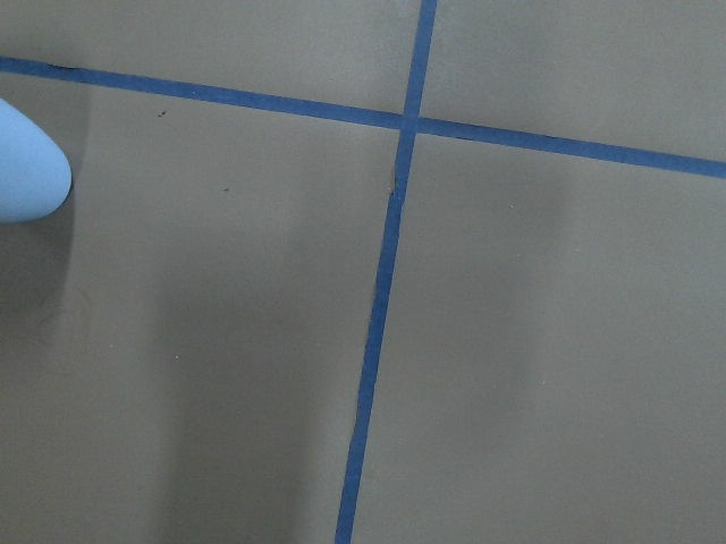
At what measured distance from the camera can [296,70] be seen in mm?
341

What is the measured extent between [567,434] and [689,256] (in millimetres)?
138

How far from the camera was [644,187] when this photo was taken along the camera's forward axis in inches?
13.24

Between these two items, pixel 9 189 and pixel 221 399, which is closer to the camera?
pixel 9 189

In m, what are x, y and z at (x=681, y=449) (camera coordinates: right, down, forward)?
(0.202, 0.114, 0.333)

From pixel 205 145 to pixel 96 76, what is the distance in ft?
0.28

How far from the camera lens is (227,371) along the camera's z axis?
33.8cm

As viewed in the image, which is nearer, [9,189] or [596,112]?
[9,189]

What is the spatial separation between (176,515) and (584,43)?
403 millimetres

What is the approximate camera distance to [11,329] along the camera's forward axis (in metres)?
0.34

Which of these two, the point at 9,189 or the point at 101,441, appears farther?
the point at 101,441

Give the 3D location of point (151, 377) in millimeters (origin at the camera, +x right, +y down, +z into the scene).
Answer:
(-138, 70, 339)

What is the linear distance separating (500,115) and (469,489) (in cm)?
24.1

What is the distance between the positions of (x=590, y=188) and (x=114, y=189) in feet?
1.01

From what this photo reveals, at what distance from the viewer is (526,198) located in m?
0.34

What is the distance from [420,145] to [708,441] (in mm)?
264

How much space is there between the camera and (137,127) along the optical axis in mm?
342

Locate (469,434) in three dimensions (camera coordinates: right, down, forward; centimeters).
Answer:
(6.7, 10.5, 33.5)

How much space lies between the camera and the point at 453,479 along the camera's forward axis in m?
0.34

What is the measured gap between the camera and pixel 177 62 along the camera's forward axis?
0.34m

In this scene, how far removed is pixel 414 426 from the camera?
33.6cm
